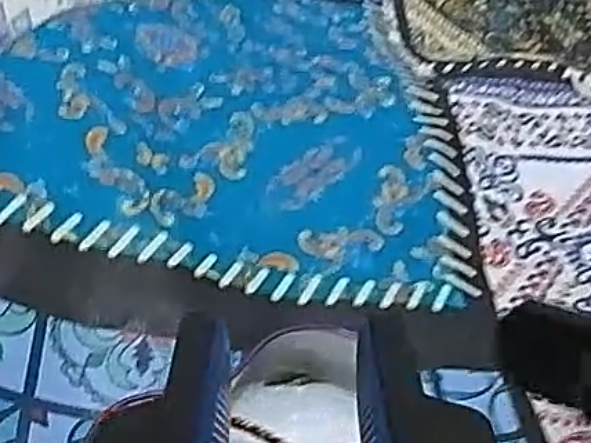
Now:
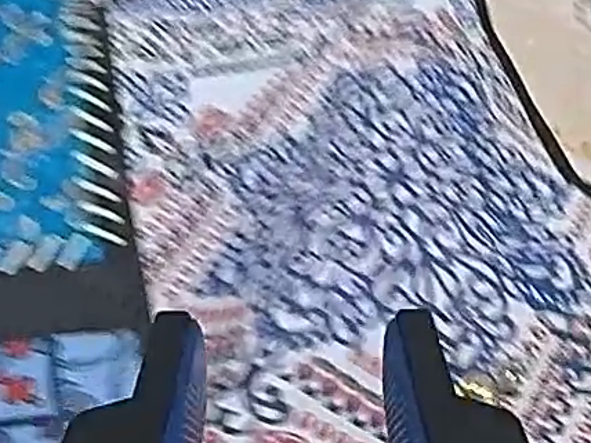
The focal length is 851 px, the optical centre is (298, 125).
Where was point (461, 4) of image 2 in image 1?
out of view
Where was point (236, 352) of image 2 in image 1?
out of view
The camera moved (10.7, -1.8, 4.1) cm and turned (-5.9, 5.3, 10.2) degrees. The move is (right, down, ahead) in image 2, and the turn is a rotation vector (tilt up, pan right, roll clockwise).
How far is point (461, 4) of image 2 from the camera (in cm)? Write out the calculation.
In image 1: out of view, so can't triangulate
Estimated depth: about 35.4 cm
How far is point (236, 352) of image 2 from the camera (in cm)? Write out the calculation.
In image 1: out of view, so can't triangulate
Estimated depth: about 22.1 cm
